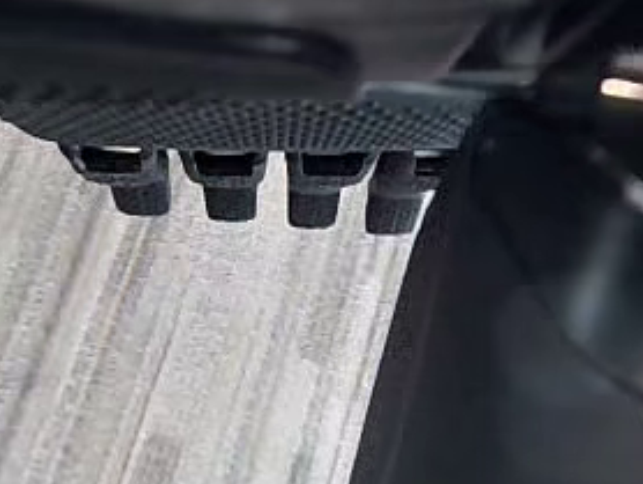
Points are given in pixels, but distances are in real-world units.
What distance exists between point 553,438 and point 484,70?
1.19 inches

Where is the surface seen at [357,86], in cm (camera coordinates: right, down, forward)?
(0.3, -1.4, 6.2)

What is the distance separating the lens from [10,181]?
1.895 ft

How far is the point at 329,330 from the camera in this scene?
2.221 ft

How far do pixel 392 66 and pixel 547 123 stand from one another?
1.3 cm

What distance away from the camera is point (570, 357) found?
5.3 cm

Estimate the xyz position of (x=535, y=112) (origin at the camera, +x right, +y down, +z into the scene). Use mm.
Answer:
(17, -10, 57)

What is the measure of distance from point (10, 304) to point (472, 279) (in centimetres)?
57.7

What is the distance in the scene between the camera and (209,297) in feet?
2.07

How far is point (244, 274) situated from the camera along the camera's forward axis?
2.124 ft

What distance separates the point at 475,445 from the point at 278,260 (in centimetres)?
60.9

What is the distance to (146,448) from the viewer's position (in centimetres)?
59.1

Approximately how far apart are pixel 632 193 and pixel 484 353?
0.02m

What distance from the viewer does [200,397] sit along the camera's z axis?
61.6 centimetres

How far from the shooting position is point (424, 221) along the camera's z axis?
6.8cm

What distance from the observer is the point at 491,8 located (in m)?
0.05

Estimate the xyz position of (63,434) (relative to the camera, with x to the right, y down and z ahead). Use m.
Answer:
(-0.220, 0.163, 0.566)
